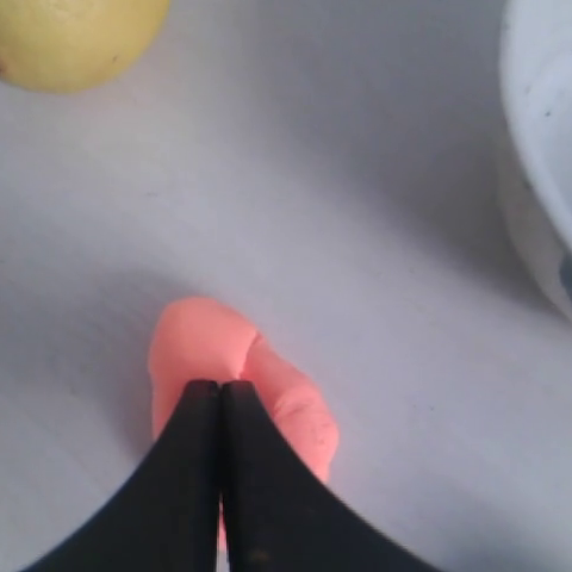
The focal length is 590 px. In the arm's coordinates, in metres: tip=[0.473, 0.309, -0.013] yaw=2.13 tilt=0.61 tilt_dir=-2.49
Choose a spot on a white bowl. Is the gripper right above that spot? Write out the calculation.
White bowl: at (548, 60)
Spot straight below the gripper: (224, 425)
Offset right in the image ~ 0.078 m
Offset up in the image ~ 0.088 m
Image right, in the arm's axes = (cos(yaw), sin(yaw)) = (cos(2.13), sin(2.13)) = (-0.531, 0.848)
Image up, in the arm's axes = (-sin(yaw), cos(yaw)) = (-0.848, -0.531)
Move = offset right * image right + offset up * image up = 0.078 * (-0.531, 0.848) + 0.088 * (-0.848, -0.531) = (-0.116, 0.019) m
New position = tip + move = (0.473, 0.309) + (-0.116, 0.019) = (0.357, 0.328) m
Length of the move = sqrt((-0.116)**2 + 0.019**2) = 0.118 m
Lined up (within 0.02 m)? 0.118 >= 0.02, so no
